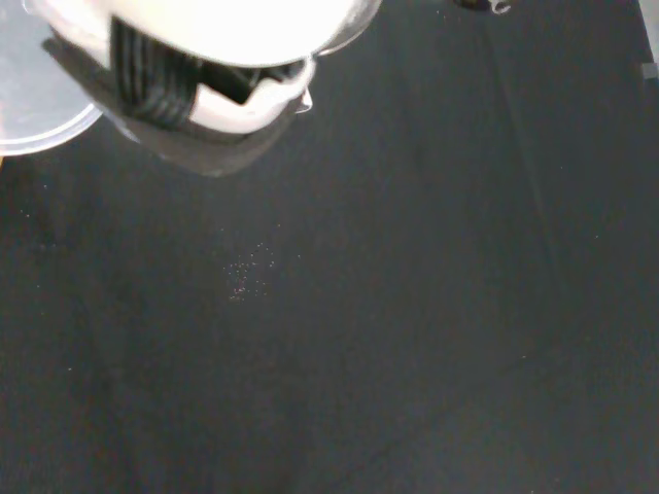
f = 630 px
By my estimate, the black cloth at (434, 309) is 0.48 m from the camera.
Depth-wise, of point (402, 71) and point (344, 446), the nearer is point (344, 446).
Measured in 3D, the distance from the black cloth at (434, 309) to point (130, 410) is 0.24 m.
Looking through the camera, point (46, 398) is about 0.31 m away.
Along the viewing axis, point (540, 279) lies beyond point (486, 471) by 0.08 m.
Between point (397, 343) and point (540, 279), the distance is 0.18 m.
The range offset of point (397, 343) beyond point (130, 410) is 0.12 m.
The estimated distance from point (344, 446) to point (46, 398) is 0.19 m.
